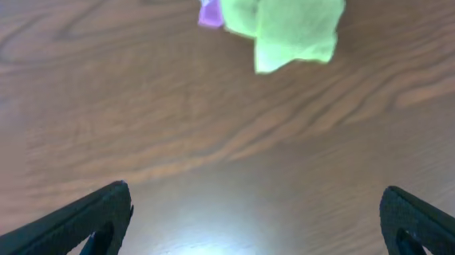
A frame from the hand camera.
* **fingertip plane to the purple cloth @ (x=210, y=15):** 30.0 cm.
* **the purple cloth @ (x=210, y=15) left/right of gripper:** Left.
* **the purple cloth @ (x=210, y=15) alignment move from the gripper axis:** 6.0 cm to the left; 4.3 cm up.
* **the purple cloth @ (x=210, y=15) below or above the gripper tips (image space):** Above.
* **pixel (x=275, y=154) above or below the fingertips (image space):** Above.
